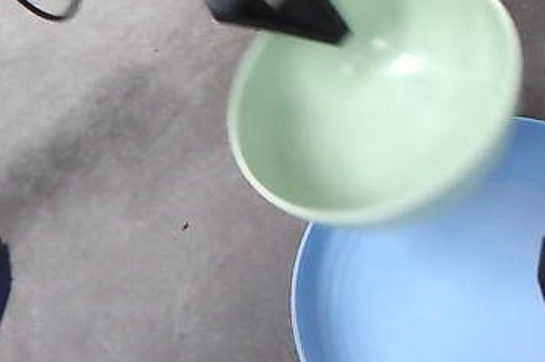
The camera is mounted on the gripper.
Input: Which side of the image, right or left, is farther from the plate at (430, 356)?
Output: left
Input: To set a cup down as far from the bowl at (363, 128) as possible, which side of the image should it go on, left or right?
Output: left
